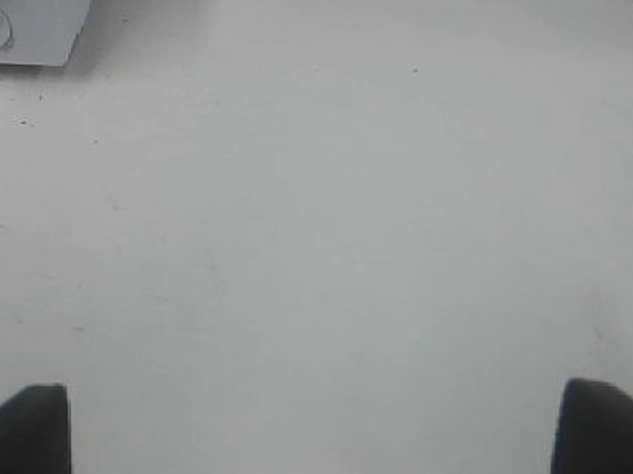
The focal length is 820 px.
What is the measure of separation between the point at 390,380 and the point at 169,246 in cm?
13.9

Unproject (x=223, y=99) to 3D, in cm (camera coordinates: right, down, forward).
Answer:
(-5.9, -8.7, 52.2)

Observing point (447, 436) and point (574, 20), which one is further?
point (574, 20)

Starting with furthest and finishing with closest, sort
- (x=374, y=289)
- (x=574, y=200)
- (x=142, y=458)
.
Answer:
(x=574, y=200) > (x=374, y=289) > (x=142, y=458)

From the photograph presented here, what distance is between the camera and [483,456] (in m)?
0.38

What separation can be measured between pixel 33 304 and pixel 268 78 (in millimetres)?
216

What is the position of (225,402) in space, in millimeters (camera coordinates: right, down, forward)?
(-42, 77, 385)

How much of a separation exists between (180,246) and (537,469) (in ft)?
0.69

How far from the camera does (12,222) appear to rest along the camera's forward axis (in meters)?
0.45

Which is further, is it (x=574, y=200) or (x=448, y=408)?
(x=574, y=200)

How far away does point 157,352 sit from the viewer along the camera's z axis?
40.0 cm

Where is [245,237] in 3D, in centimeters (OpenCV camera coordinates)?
(-3.9, 0.0, 45.1)

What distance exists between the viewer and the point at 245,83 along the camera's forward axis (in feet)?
1.75

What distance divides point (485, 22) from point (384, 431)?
338 millimetres

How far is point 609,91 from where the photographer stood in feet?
1.81

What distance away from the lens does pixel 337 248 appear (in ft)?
1.47

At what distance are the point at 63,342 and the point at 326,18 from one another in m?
0.31

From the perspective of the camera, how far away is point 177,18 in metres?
0.57

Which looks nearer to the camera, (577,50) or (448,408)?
(448,408)

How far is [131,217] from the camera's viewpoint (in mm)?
454

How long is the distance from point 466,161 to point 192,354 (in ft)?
0.68

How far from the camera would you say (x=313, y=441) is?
375mm

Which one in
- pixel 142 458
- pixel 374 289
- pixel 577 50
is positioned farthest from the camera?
pixel 577 50
